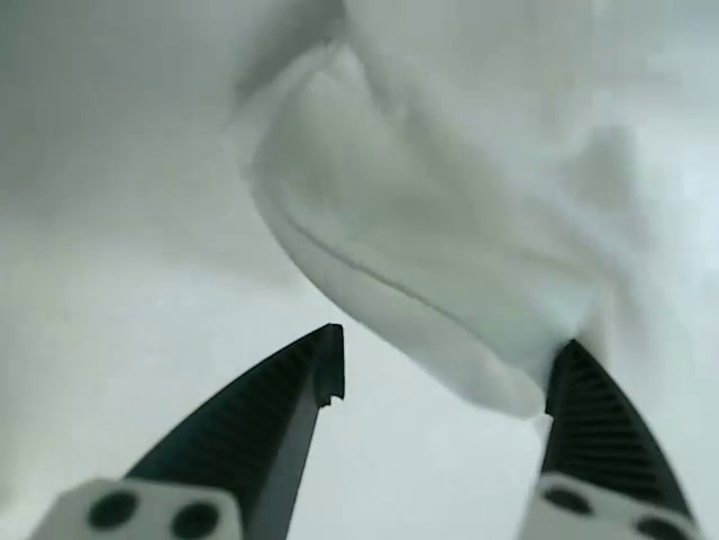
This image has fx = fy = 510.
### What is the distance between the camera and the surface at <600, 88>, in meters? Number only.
0.115

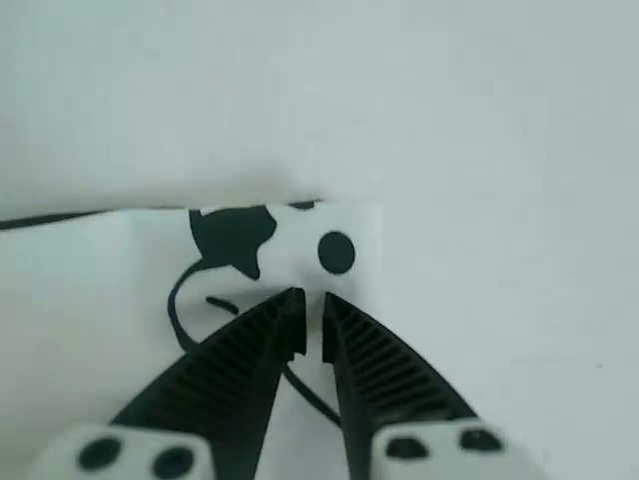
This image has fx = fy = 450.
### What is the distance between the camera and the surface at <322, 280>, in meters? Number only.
0.151

